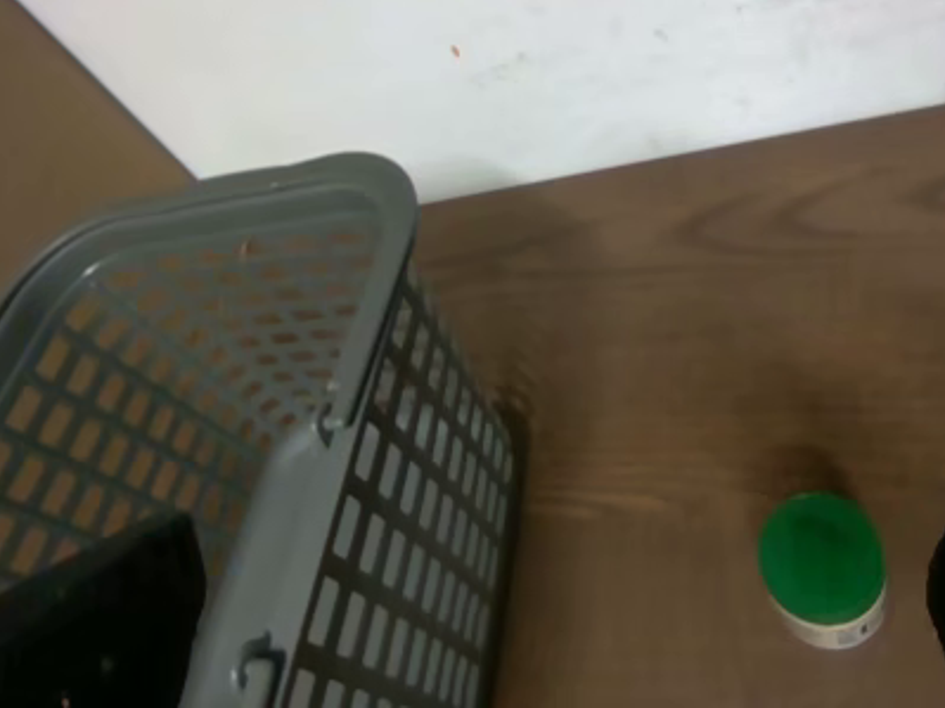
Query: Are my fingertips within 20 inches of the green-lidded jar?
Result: yes
